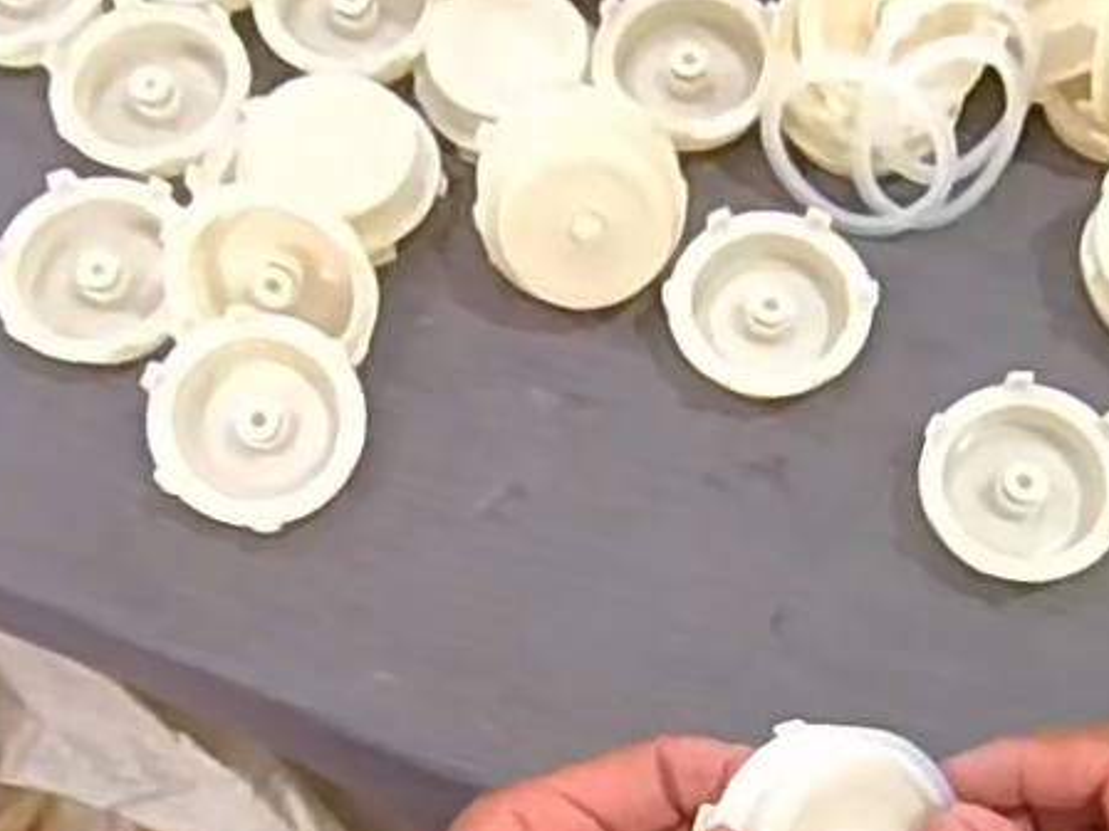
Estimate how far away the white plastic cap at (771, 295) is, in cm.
45.4
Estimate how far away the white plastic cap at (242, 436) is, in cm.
43.5
